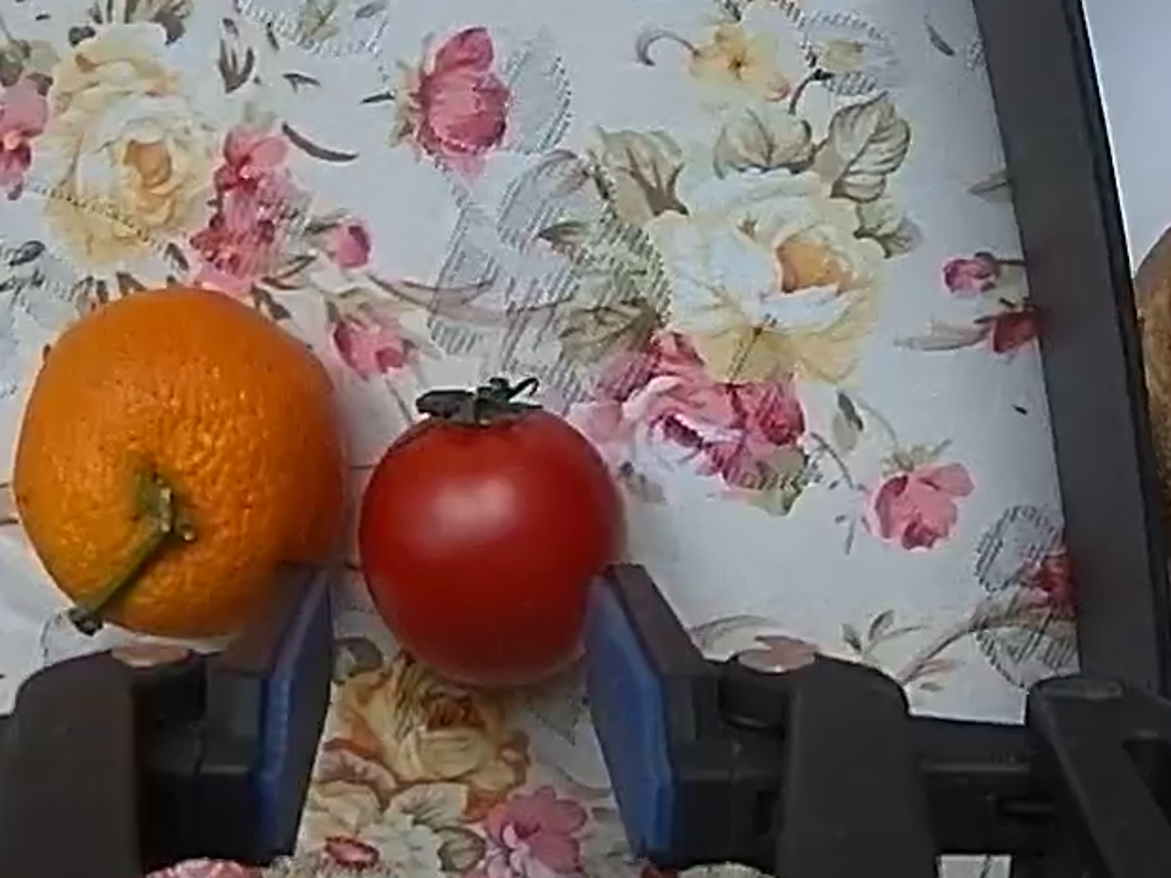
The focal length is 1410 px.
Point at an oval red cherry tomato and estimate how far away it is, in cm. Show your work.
Position in the image: (492, 521)
Edges: (430, 667), (539, 409)
Span in the image = sqrt((539 - 430)^2 + (667 - 409)^2) = 280 px
Real span ≈ 3.4 cm
Depth = focal length * real span / span in the image = 1410 * 3.4 / 280 = 17.1 cm
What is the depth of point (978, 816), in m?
0.086
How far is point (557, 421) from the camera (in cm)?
16.8
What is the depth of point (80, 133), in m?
0.183
